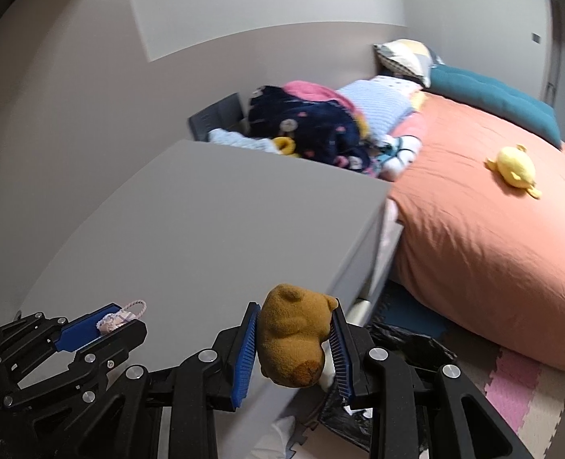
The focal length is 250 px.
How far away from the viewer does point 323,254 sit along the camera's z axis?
247mm

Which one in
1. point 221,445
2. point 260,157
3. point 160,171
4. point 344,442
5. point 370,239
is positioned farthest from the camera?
point 344,442

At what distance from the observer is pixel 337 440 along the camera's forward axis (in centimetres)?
60.4

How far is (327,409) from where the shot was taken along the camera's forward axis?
1.768ft

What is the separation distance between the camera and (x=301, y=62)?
2.568 feet

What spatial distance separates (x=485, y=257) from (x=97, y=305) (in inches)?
34.28

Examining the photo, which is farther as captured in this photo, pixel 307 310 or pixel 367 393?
pixel 307 310

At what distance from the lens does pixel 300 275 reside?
0.235 metres

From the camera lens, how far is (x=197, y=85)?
0.525m

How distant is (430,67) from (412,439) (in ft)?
6.425

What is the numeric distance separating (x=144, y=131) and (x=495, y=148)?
1.347m

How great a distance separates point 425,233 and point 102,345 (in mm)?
736

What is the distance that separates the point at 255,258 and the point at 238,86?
584mm

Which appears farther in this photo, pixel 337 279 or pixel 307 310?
pixel 337 279

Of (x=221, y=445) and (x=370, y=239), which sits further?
(x=370, y=239)

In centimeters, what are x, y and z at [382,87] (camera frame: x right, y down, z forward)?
(41.5, -61.5, 87.1)

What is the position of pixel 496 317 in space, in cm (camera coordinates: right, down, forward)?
(72.9, 28.6, 56.9)

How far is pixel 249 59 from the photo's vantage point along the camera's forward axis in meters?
0.608

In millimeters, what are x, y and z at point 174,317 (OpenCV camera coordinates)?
(-112, 88, 225)

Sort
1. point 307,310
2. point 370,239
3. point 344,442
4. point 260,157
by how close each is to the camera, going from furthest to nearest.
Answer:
point 344,442, point 260,157, point 370,239, point 307,310

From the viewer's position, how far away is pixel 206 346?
20.0cm

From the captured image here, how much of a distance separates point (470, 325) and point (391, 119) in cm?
80.9

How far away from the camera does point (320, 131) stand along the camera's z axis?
50.5 centimetres
